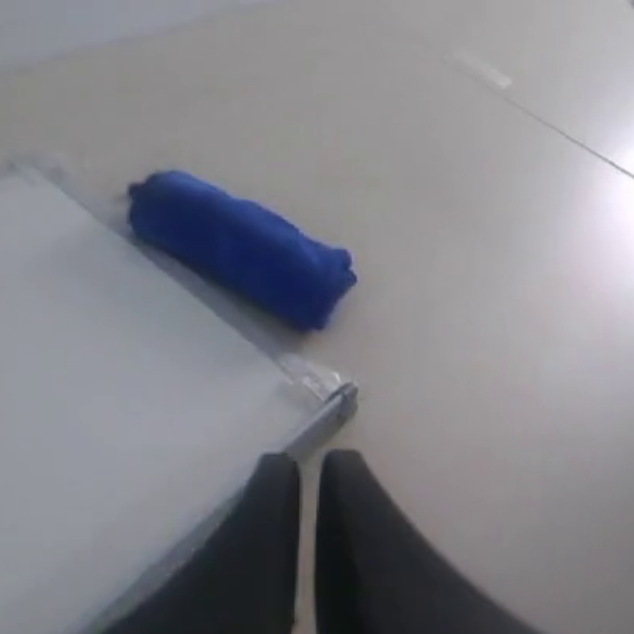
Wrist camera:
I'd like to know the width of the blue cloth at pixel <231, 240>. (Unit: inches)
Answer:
The breadth of the blue cloth at pixel <231, 240> is about 2.4 inches.
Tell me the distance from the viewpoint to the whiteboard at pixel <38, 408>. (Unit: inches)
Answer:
Along the camera's viewing axis, the whiteboard at pixel <38, 408> is 17.3 inches out.
